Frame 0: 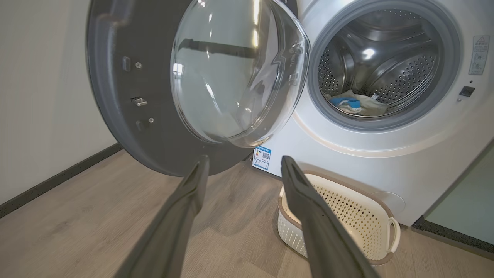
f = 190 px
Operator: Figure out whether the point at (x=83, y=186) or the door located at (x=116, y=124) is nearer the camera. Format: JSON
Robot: {"value": "door located at (x=116, y=124)"}
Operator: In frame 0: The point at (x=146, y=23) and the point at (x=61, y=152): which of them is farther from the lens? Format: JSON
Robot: {"value": "point at (x=61, y=152)"}
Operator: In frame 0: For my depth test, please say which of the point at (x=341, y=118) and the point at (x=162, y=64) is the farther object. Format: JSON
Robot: {"value": "point at (x=341, y=118)"}
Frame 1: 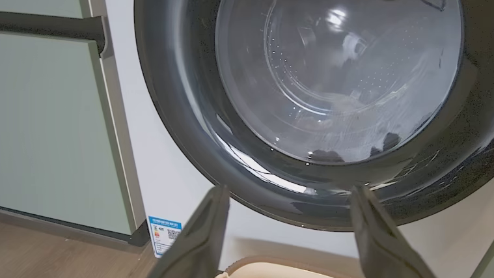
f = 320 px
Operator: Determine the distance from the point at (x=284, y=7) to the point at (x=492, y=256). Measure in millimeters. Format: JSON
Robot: {"value_mm": 487}
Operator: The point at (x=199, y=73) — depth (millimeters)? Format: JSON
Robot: {"value_mm": 437}
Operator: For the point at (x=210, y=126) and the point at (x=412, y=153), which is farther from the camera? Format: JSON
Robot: {"value": "point at (x=210, y=126)"}
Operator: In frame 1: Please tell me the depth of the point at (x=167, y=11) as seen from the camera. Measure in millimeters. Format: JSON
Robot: {"value_mm": 390}
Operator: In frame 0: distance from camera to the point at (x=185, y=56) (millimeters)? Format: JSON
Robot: {"value_mm": 261}
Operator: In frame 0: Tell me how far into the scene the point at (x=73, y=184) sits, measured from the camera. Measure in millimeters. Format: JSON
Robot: {"value_mm": 744}
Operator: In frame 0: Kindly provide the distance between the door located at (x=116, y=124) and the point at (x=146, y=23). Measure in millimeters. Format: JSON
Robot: {"value_mm": 127}
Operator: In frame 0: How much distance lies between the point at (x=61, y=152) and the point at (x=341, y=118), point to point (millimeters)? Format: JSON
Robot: {"value_mm": 1031}
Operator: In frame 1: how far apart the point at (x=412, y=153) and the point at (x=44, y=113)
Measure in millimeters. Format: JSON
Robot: {"value_mm": 558}
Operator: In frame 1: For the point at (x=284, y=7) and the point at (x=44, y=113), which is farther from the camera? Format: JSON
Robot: {"value": "point at (x=44, y=113)"}
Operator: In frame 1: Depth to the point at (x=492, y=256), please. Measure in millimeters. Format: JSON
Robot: {"value_mm": 448}
